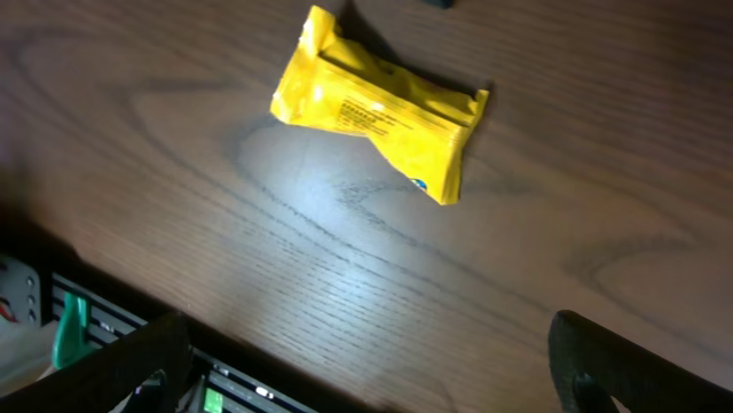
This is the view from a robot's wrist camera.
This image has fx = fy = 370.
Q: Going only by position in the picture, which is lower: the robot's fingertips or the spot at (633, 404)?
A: the spot at (633, 404)
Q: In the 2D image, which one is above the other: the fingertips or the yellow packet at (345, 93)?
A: the yellow packet at (345, 93)
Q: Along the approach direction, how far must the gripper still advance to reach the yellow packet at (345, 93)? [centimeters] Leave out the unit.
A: 12.5
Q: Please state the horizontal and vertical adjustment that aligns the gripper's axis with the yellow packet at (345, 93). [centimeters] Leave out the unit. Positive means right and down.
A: [-1.0, -4.4]
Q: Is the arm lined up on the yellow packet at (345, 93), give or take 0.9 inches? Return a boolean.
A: false
